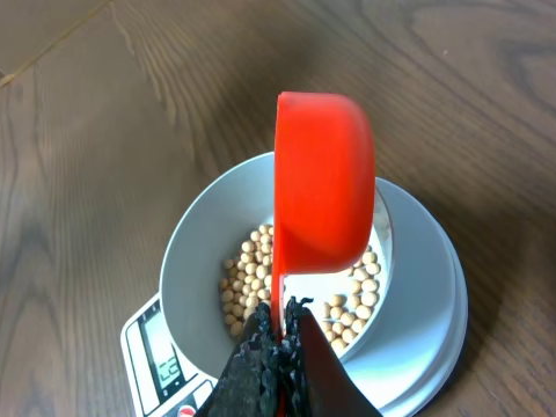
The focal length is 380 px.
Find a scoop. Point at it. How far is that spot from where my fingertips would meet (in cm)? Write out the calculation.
Where the fingertips would meet: at (268, 344), depth: about 9.5 cm
Scoop: at (326, 175), depth: about 10.6 cm
Forward = object depth - fingertip depth = 10.6 - 9.5 = 1.1 cm
Right of the fingertips: about 1.6 cm
Down from the fingertips: about -4.4 cm
Distance = sqrt(forward^2 + right^2 + down^2) = sqrt(1.1^2 + 1.6^2 + (-4.4)^2) = 4.8 cm
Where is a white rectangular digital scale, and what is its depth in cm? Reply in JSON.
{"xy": [172, 388], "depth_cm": 23.6}
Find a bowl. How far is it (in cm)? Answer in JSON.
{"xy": [231, 207], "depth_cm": 22.3}
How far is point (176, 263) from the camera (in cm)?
20.4
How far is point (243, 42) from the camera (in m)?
0.447
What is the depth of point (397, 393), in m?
0.167
